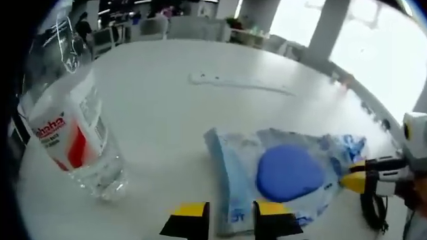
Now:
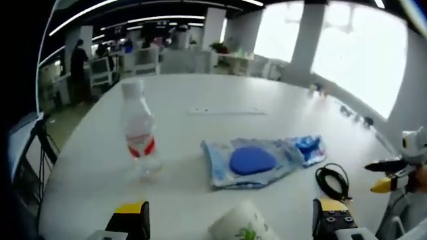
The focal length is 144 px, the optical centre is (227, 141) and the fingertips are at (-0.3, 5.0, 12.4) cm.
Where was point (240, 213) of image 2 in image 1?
out of view
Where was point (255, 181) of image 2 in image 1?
[300, 214]
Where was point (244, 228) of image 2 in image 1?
out of view
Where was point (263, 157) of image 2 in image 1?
[308, 168]
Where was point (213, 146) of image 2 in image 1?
[228, 141]
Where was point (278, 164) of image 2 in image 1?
[326, 180]
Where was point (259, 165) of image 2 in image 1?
[305, 184]
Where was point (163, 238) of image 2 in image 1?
out of view
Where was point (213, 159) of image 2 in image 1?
[227, 167]
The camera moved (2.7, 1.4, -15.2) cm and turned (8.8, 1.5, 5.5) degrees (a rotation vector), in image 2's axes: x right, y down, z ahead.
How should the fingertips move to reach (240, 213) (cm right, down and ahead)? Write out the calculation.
In image 1: out of view, so can't triangulate
Depth by eye ≈ 15.7 cm
Right of the camera ≈ 1.6 cm
Down from the camera ≈ 8.6 cm
Offset = (right, down, depth) - fingertips = (1.6, 8.6, 15.7) - (-0.3, 5.0, 12.4) = (1.9, 3.6, 3.3) cm
Would the fingertips close on that exact spot? no
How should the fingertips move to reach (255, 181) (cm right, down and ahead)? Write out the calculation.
In image 1: (300, 214)
Lens distortion: too large to triangulate
Depth by eye ≈ 26.8 cm
Right of the camera ≈ 5.5 cm
Down from the camera ≈ 7.8 cm
Offset = (right, down, depth) - fingertips = (5.5, 7.8, 26.8) - (-0.3, 5.0, 12.4) = (5.8, 2.8, 14.4) cm
Would the fingertips close on that exact spot? no
